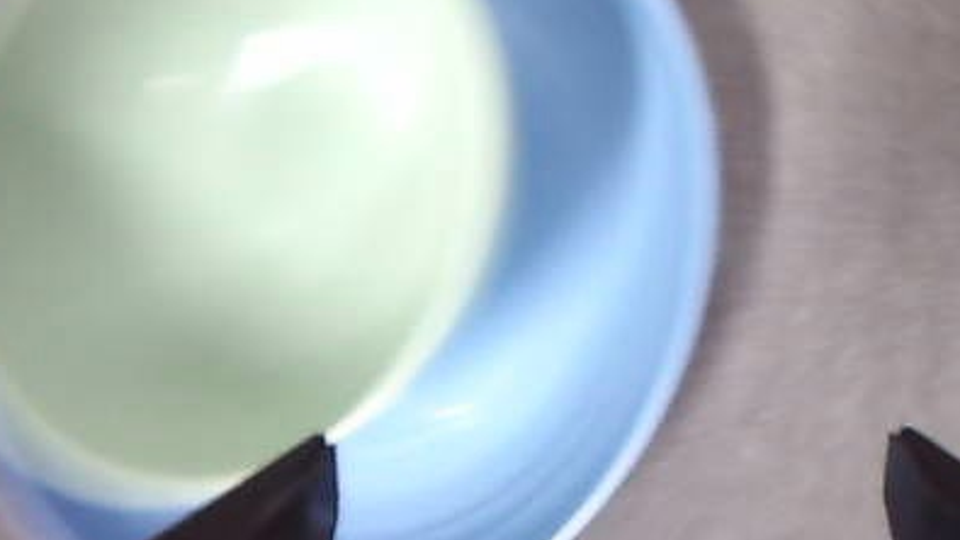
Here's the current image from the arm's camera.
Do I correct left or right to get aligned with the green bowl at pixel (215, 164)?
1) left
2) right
1)
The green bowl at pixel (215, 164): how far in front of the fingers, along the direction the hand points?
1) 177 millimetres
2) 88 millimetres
1)
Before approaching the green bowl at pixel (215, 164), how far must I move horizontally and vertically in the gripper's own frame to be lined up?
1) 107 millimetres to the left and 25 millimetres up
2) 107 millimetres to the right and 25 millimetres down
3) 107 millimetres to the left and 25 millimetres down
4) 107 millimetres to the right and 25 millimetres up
3)
